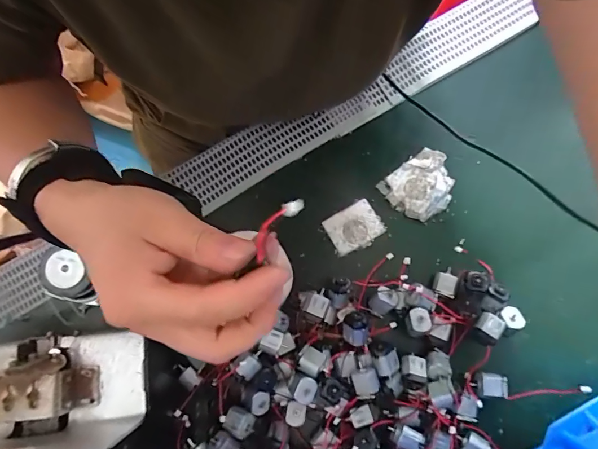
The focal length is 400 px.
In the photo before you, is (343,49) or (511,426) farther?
(511,426)

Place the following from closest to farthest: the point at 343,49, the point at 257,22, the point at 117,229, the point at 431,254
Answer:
the point at 117,229, the point at 257,22, the point at 343,49, the point at 431,254

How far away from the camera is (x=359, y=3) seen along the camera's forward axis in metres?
0.219

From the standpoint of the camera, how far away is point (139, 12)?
219 mm

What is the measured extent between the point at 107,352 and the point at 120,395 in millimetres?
29

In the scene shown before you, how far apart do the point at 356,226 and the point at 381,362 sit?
0.383 ft

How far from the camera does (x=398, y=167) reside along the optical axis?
368mm

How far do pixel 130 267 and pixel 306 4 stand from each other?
0.162 meters

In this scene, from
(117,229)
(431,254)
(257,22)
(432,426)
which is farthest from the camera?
(431,254)

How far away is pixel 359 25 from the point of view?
236 mm

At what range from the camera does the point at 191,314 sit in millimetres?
163

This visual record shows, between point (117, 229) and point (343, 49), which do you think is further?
point (343, 49)

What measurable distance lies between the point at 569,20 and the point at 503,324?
22.0 cm

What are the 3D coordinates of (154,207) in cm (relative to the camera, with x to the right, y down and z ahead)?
(-6.9, -0.8, 19.1)

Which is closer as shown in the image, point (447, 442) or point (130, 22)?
point (130, 22)

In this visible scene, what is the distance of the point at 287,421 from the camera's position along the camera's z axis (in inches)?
12.11

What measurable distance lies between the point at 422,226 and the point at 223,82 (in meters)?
0.210

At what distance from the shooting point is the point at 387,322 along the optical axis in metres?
0.335

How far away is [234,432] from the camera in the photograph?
0.302 metres

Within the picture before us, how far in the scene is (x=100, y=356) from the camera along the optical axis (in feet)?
0.865

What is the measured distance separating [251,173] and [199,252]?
199 millimetres

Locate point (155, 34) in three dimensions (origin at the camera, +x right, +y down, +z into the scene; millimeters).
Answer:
(-84, -111, 233)

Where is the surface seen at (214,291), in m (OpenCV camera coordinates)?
(-0.036, 0.028, 0.167)
